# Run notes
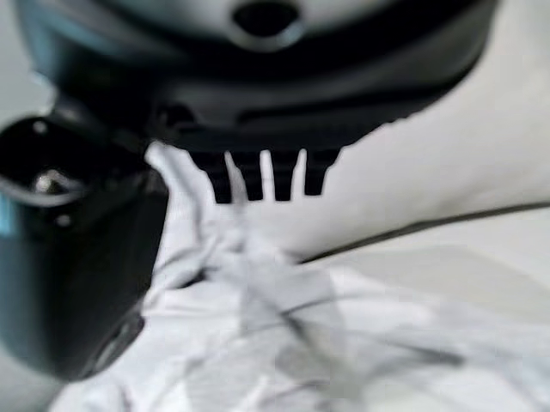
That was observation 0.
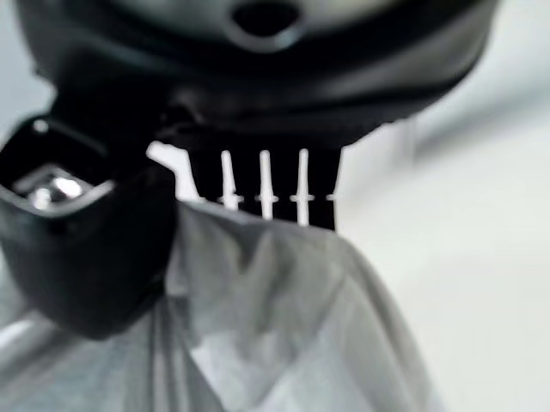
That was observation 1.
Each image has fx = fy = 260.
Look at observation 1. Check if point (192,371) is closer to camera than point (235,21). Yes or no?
no

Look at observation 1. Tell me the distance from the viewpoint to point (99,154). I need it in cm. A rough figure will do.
The depth is 6 centimetres.

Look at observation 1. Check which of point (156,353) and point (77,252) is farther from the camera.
That would be point (156,353).

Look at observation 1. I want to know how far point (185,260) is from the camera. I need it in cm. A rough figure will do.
Around 9 centimetres.

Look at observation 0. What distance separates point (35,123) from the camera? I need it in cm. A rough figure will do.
Looks like 6 centimetres.

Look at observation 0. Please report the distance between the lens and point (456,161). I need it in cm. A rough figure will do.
Point (456,161) sits about 27 centimetres away.

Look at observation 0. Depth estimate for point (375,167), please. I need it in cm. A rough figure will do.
Somewhere near 28 centimetres.

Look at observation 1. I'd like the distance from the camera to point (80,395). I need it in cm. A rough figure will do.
Its depth is about 9 centimetres.

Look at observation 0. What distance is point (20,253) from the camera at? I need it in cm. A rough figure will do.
Somewhere near 6 centimetres.

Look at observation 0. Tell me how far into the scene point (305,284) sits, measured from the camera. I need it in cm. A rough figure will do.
Depth: 29 centimetres.

